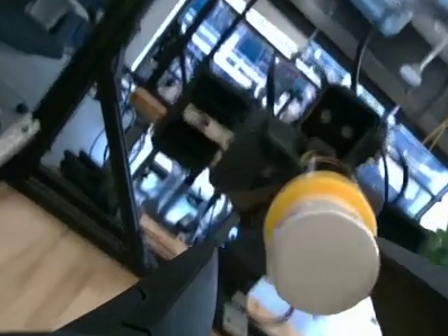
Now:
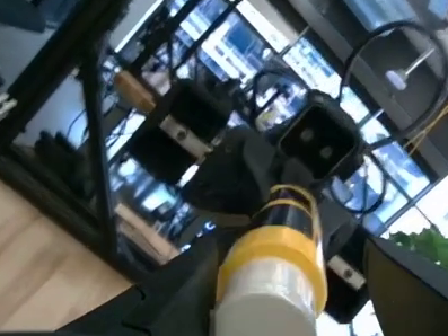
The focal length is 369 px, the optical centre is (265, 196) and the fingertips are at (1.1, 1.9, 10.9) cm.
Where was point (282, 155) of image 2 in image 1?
[303, 137]
